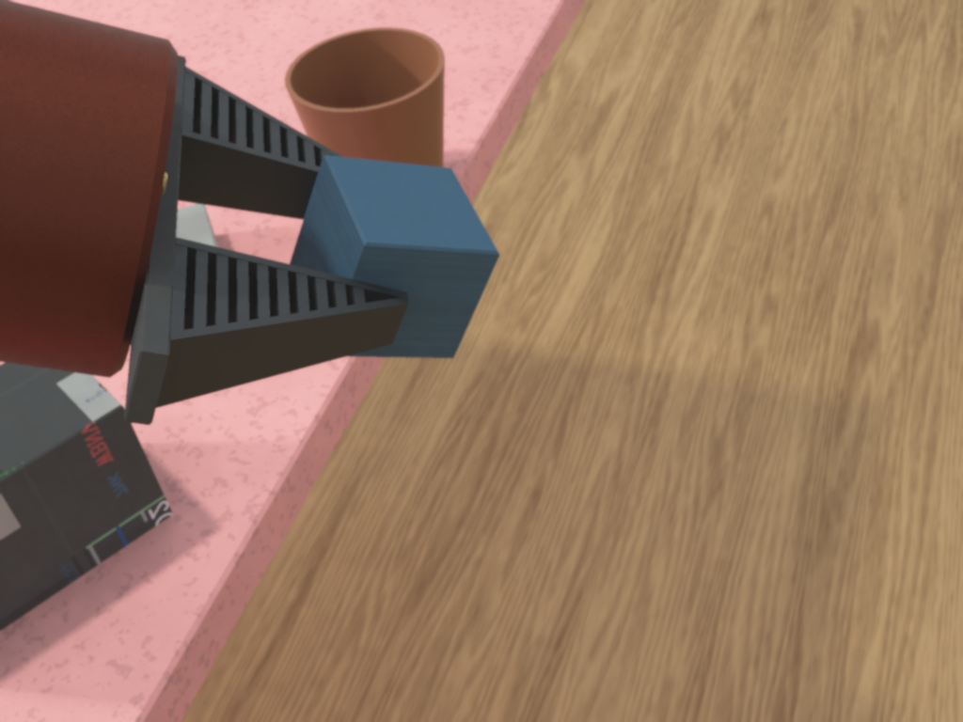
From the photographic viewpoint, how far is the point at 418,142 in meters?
0.641

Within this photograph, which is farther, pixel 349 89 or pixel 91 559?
pixel 349 89

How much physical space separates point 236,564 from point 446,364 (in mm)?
1107

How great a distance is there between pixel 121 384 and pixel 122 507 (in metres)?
0.109

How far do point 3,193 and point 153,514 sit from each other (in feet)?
1.020

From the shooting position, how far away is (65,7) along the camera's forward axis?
94.4cm

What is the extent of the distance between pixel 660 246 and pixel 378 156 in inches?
45.85

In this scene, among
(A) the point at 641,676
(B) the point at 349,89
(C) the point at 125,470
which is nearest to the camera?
(C) the point at 125,470

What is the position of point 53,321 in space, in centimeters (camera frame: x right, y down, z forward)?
(-9.5, -0.9, 26.4)

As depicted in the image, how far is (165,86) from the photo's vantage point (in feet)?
0.873

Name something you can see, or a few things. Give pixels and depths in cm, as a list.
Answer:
- block [401, 245]: 29.2 cm

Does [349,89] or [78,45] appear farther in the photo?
[349,89]

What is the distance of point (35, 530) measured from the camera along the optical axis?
49.6 cm

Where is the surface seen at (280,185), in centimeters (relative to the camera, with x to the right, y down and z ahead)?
(-5.5, -4.8, 32.5)

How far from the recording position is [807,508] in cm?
138.2

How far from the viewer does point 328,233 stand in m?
0.308

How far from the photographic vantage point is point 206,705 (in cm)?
128.5

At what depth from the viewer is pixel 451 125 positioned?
756 mm
